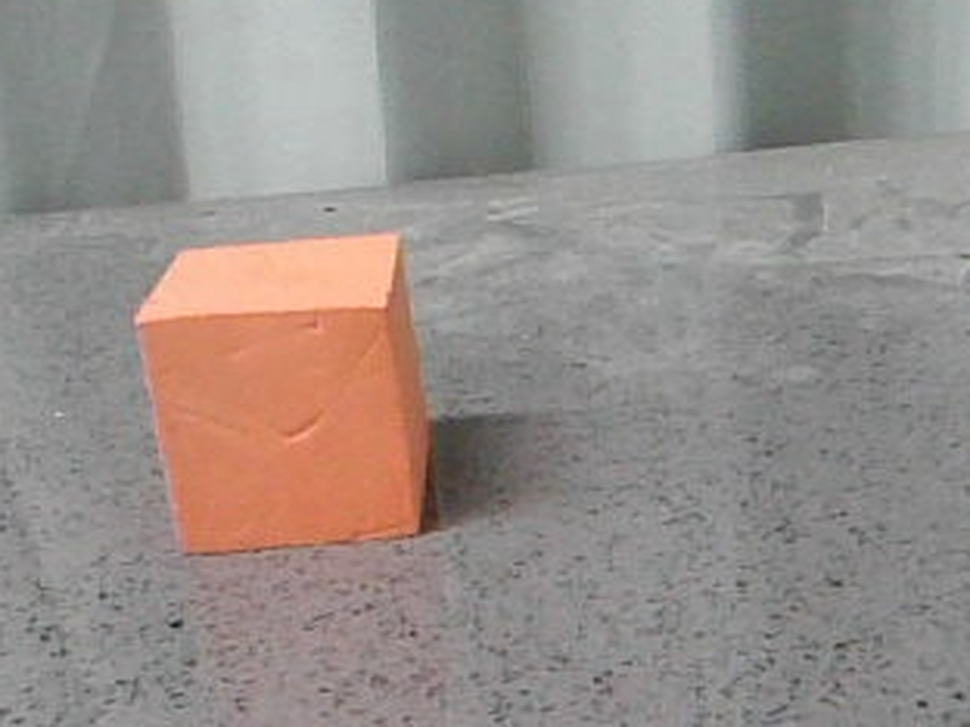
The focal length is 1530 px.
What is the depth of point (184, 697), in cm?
32.0
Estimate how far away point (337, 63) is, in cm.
70.2
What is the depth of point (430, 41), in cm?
69.6
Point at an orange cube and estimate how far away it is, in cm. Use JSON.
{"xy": [275, 346], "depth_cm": 35.9}
